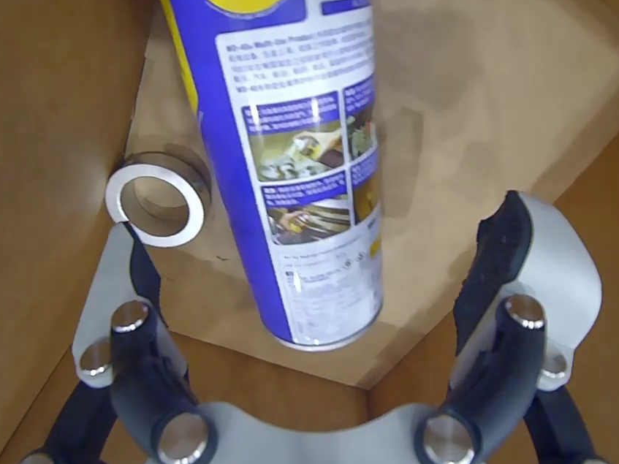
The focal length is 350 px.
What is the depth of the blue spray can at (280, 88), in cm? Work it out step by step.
True span ≈ 5.9 cm
Opposite edges: (187, 93), (375, 84)
Span in the image = √((375 - 187)² + (93 - 84)²) = 188 px
Distance = focal length × true span / span in the image = 350 × 5.9 / 188 = 11.0 cm
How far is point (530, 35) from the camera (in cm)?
14.6
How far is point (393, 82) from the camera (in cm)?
15.7
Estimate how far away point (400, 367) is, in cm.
26.2
